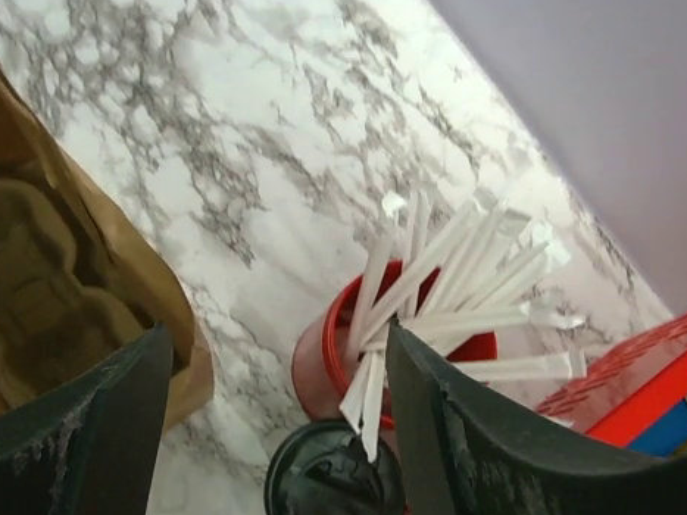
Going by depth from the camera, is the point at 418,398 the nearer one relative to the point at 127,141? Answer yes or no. yes
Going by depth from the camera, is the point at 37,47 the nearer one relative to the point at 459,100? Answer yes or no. yes
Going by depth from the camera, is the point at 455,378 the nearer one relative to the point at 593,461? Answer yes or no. no
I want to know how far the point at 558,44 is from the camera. 21.7 in from the camera.
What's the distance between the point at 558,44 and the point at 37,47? About 19.1 in apart.
